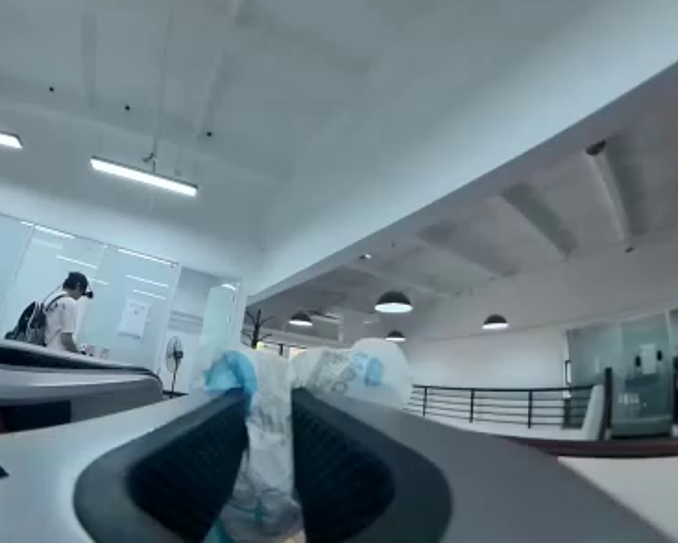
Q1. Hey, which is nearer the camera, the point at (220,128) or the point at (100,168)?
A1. point at (100,168)

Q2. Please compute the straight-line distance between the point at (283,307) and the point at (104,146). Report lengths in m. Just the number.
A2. 5.32

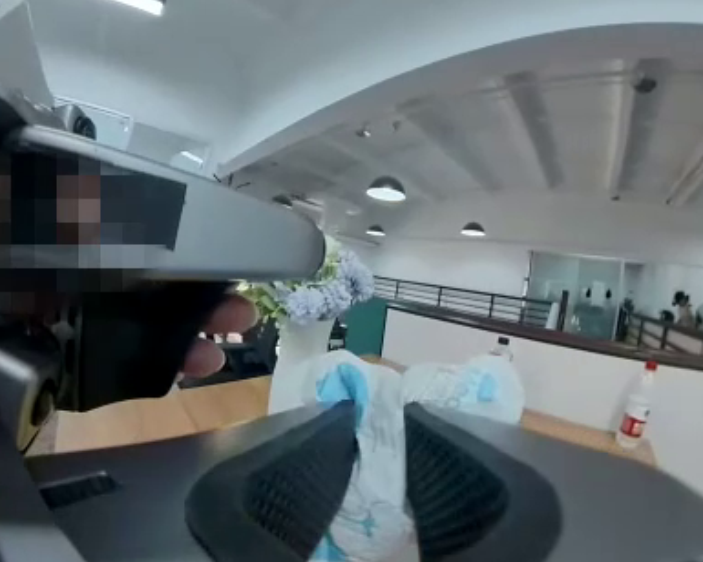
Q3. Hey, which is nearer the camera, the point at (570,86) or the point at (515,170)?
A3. point at (570,86)

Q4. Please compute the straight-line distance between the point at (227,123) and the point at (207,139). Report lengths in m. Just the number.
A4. 0.32

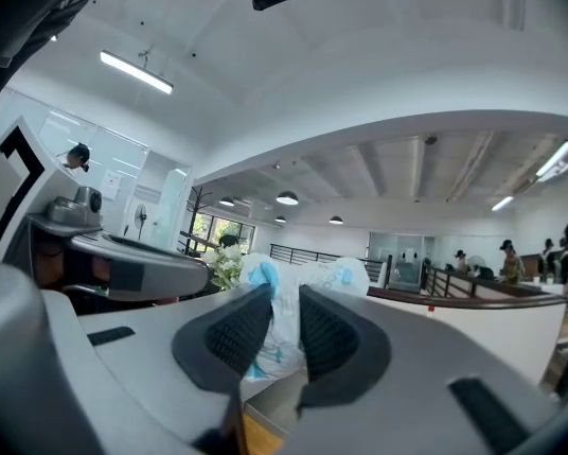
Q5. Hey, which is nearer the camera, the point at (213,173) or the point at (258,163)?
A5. point at (258,163)

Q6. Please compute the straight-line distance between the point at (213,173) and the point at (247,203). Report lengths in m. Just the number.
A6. 3.55

